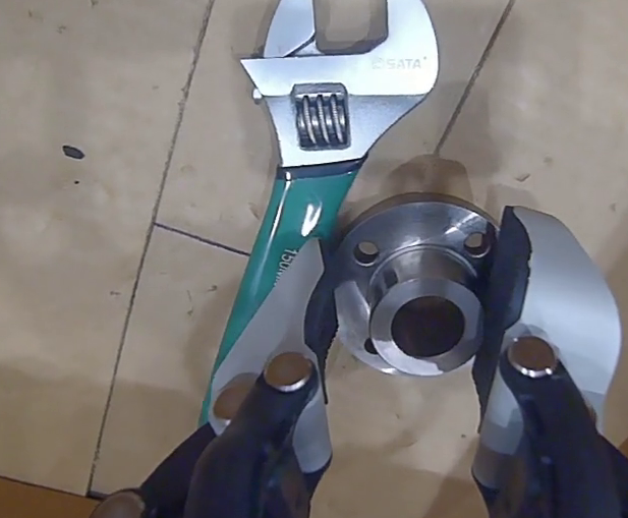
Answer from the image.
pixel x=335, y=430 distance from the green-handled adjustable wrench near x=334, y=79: 4.6 inches.
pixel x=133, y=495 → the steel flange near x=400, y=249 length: 2.7 inches.
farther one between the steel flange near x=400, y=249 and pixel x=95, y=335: Pixel x=95, y=335.
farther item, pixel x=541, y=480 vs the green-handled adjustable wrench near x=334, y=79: The green-handled adjustable wrench near x=334, y=79.
